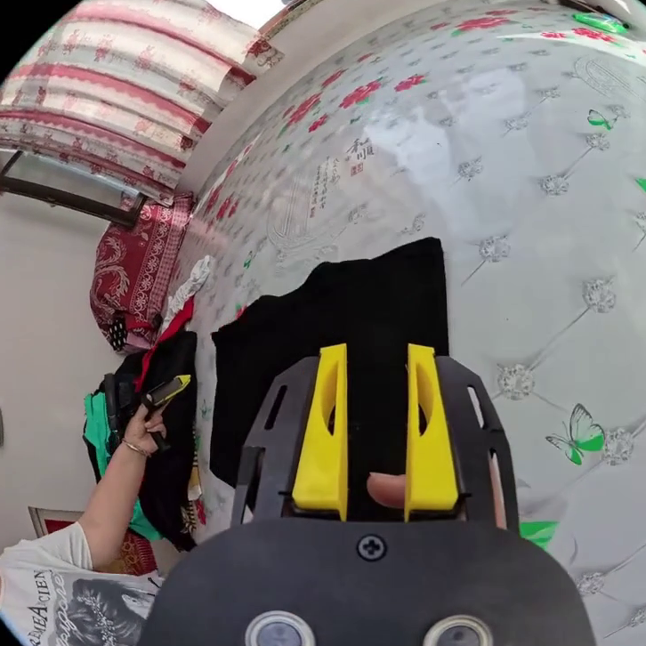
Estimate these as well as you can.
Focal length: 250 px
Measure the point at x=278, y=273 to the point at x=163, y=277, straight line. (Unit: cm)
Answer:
~189.5 centimetres
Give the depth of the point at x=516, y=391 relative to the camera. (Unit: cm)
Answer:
~21.2 centimetres
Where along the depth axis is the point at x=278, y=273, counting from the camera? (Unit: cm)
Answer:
~62.8 centimetres
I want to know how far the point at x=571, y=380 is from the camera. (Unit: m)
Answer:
~0.170 metres
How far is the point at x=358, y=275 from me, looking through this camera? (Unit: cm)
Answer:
~42.3 centimetres
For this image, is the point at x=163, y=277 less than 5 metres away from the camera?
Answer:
Yep
